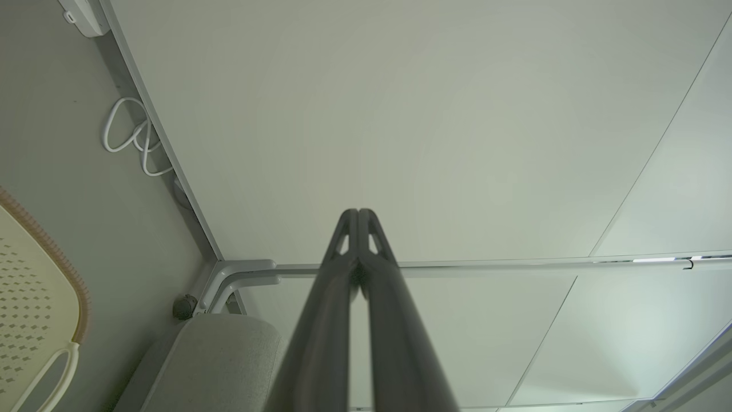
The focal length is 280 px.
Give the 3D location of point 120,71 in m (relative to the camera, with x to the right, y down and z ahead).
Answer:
(-0.558, -0.287, 0.607)

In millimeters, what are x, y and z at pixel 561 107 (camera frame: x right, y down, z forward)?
(432, -198, 607)

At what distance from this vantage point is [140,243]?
0.653 m

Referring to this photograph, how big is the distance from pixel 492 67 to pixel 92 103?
32.17 inches

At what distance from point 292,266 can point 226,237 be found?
221 mm

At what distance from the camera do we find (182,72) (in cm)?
56.3

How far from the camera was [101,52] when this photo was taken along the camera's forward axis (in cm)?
55.5

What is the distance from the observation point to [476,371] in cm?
128.1

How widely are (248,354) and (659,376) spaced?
202.2 cm

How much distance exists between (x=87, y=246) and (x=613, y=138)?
1.164 m

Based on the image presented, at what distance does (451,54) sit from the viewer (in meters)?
0.551

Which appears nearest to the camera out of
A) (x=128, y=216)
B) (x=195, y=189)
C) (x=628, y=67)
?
(x=628, y=67)

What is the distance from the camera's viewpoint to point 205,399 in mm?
496

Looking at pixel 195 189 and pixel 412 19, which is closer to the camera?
pixel 412 19

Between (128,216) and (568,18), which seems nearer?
(568,18)

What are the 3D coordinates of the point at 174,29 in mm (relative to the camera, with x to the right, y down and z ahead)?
(-369, -322, 517)

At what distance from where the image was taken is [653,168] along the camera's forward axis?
2.257 ft

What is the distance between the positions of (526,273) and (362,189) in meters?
0.607

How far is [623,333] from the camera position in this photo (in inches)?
43.01

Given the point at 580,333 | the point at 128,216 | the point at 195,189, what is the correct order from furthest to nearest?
the point at 580,333, the point at 195,189, the point at 128,216

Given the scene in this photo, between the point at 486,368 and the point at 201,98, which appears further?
the point at 486,368

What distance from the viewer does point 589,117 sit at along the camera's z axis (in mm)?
616

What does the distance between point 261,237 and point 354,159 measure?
387 millimetres
